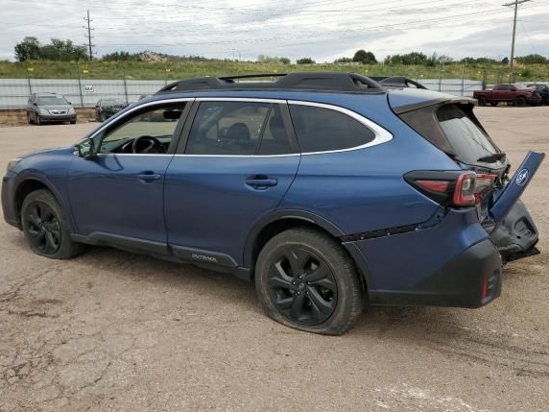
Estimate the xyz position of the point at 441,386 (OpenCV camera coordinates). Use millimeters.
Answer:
(943, 1022, 3103)

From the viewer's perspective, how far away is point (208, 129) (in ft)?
13.7

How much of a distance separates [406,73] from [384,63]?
62.1ft

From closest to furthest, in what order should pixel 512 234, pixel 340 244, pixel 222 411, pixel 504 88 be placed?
pixel 222 411
pixel 340 244
pixel 512 234
pixel 504 88

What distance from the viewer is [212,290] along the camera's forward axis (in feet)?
15.0

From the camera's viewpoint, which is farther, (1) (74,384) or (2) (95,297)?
(2) (95,297)

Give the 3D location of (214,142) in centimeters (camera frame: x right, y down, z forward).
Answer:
(-45, -47, 413)

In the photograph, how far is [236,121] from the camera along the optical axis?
13.3 feet

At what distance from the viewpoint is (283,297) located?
386 cm

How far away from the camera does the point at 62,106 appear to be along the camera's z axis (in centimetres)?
2734

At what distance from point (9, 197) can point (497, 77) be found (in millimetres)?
57460

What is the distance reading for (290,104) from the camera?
382 cm

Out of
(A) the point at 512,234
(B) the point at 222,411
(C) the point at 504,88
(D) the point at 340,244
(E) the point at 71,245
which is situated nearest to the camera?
(B) the point at 222,411

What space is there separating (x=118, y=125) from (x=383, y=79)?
2.26 m

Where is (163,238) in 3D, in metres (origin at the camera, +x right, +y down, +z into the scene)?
(-0.88, 0.26, 4.36)

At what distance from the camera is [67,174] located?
16.1 ft

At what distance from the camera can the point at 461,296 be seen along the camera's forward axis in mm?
3242

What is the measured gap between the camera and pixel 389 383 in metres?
3.14

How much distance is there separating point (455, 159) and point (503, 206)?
2.59ft

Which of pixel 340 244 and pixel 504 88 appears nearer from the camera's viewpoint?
pixel 340 244

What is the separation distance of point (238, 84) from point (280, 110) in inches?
22.1

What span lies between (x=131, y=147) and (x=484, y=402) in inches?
131
